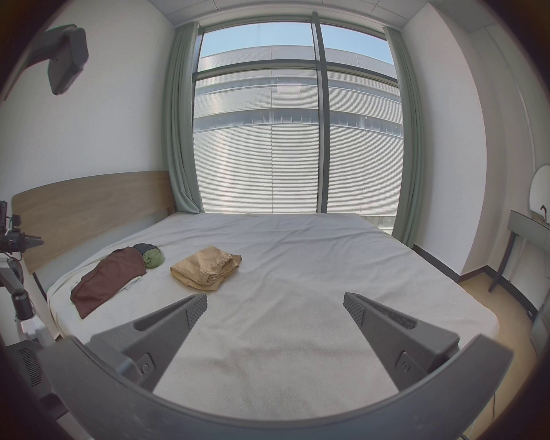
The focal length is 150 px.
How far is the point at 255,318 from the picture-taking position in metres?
0.363

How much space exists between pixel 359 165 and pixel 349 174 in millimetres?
142

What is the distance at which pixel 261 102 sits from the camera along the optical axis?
129.2 cm

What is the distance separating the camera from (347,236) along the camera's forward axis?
2.893 feet

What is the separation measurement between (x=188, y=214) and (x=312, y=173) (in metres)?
1.354

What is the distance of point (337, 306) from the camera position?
385mm

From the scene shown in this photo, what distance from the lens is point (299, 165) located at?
4.839ft

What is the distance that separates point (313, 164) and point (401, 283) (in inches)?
52.50

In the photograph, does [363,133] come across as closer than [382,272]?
No

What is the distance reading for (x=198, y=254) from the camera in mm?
626

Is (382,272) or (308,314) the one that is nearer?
(308,314)

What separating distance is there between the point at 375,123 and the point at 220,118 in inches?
63.92

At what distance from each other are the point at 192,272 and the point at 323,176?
134.3 cm

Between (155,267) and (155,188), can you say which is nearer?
(155,267)

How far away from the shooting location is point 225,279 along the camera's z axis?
51.9 centimetres

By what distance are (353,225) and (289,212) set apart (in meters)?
0.697

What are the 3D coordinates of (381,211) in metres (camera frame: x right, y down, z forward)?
(1.183, -0.103, 1.416)

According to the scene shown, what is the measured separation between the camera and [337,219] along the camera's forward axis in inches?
49.62

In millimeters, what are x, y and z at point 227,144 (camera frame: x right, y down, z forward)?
(-486, -788, 1400)

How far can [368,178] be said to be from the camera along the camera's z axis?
1349 millimetres

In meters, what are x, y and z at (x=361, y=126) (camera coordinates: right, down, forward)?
(0.883, -0.956, 1.215)

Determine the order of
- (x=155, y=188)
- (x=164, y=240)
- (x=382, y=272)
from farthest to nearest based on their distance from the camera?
(x=155, y=188), (x=164, y=240), (x=382, y=272)

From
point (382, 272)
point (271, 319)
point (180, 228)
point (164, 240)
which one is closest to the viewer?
point (271, 319)
